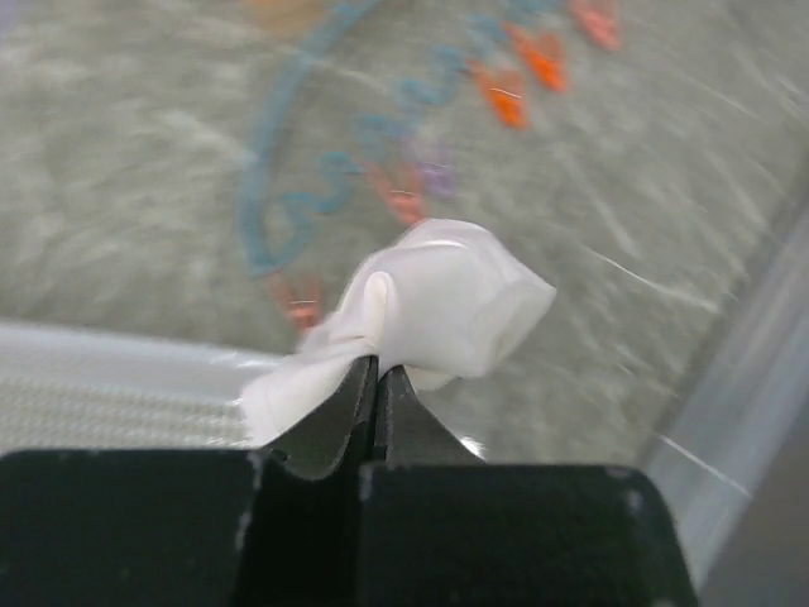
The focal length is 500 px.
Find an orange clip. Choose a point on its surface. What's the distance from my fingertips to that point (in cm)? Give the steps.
Where the fingertips would meet: at (383, 365), depth ≈ 14.9 cm
Orange clip: at (503, 89), depth ≈ 47.3 cm
Forward = object depth − fingertip depth = 47.3 − 14.9 = 32.4 cm
Right of the fingertips ≈ 10.3 cm
Down from the fingertips ≈ -22.7 cm
Straight-line distance = √(forward² + right² + down²) = √(32.4² + 10.3² + (-22.7)²) = 40.9 cm
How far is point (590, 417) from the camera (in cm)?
44.3
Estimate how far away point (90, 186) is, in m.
0.440
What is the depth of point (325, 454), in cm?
7.6
